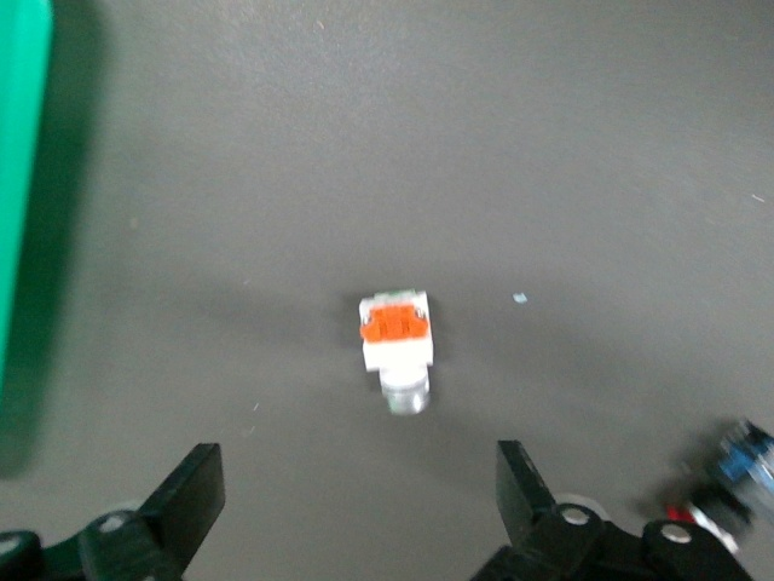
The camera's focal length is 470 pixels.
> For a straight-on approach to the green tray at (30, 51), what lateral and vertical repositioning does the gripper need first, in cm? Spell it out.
Left by sixteen centimetres, up by seventeen centimetres
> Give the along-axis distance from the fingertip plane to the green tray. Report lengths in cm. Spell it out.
Seven centimetres
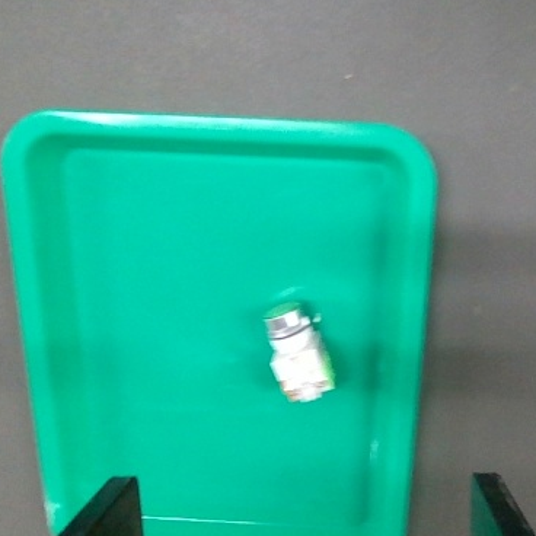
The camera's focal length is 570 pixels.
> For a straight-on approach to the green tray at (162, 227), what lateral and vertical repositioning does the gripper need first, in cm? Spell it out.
Left by eleven centimetres, up by nine centimetres
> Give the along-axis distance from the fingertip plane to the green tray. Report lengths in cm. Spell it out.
Twenty-two centimetres
